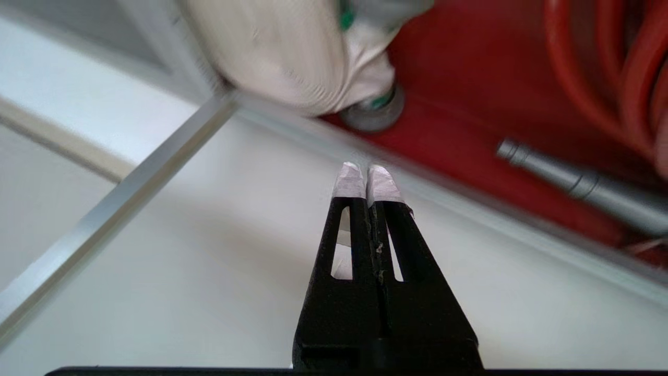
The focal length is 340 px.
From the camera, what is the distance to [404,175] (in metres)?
0.491

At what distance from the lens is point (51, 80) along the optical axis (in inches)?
24.58

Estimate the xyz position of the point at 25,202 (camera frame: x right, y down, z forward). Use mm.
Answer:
(-542, 25, 584)

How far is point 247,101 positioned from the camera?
0.495 metres

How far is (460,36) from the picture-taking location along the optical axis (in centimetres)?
40.5

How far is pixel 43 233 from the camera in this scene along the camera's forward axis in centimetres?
56.3

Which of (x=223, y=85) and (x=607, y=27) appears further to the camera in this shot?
(x=223, y=85)

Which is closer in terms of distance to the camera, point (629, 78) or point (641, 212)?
point (629, 78)

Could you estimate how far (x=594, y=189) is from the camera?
1.536 feet

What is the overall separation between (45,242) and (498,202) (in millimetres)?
725

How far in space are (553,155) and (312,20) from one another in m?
0.419

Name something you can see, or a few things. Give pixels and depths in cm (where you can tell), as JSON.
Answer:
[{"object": "silver frame rail", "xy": [130, 178]}, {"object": "reel coils", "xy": [611, 68], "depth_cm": 25.0}, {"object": "white hose", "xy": [282, 51], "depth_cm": 36.8}, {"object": "metal nozzle", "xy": [573, 179], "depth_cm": 47.8}]

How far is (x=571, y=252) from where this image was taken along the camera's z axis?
18.37 inches

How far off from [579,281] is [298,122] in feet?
1.472

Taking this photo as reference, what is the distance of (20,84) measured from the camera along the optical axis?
0.625 metres

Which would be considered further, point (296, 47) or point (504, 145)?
point (504, 145)

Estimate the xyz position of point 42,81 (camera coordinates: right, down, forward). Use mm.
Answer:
(-548, -199, 625)

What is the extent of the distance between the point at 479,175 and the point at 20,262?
2.483 feet
